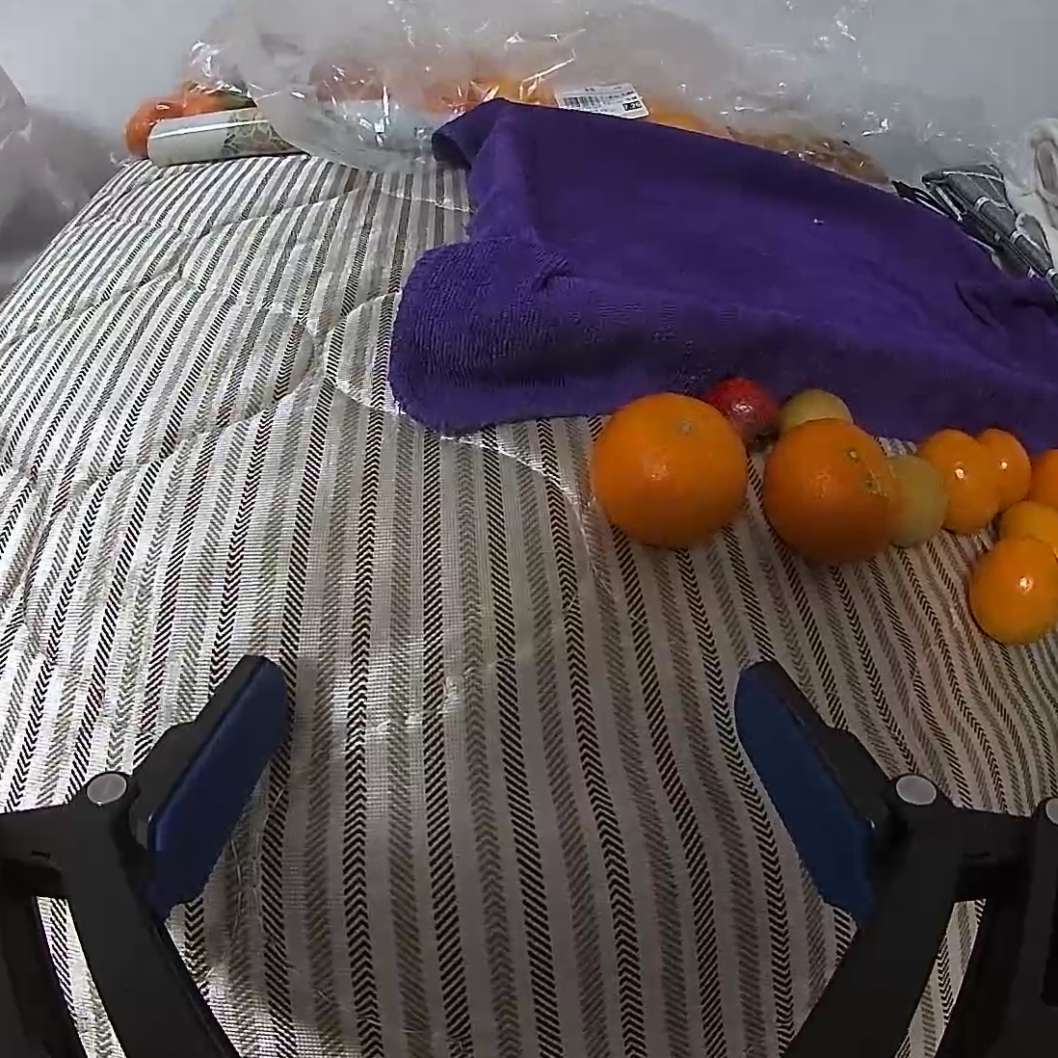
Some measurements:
The z-distance from the camera to the largest orange there is 0.130 m.
The striped bedcover lies at roughly 0.148 m from the camera.
The true width of the largest orange there is 0.039 m.
